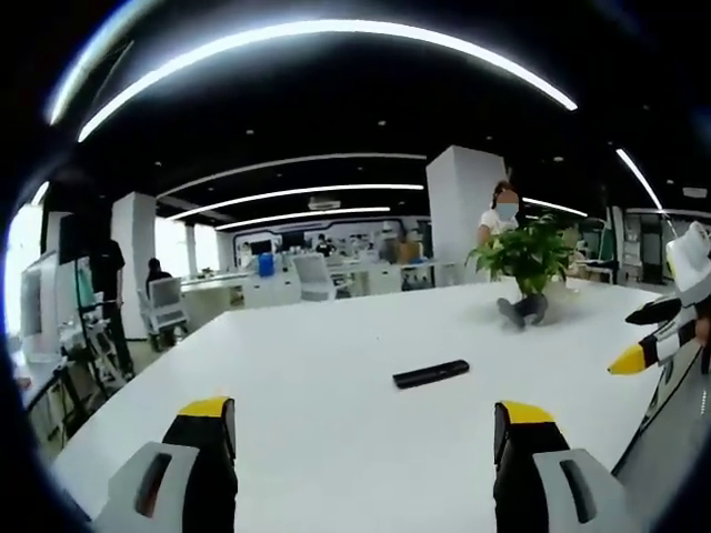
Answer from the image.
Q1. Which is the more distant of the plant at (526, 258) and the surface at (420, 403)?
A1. The plant at (526, 258).

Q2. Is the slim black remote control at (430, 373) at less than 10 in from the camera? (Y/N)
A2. N.

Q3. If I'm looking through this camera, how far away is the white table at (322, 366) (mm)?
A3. 487 mm.

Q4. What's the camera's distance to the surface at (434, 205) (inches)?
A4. 127.3 in.

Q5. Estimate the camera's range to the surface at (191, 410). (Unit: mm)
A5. 73 mm.

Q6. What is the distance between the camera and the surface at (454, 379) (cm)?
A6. 38.7 cm.

